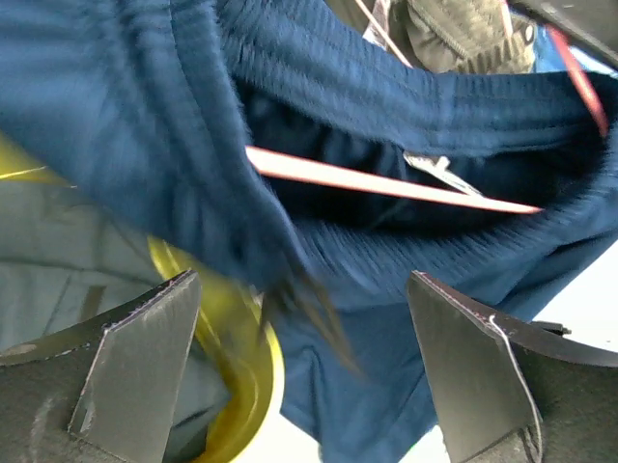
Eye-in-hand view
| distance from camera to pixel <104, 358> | 7.8 cm |
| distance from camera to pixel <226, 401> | 33.5 cm |
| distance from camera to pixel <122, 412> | 8.6 cm |
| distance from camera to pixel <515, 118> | 20.2 cm |
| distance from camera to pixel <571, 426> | 6.1 cm |
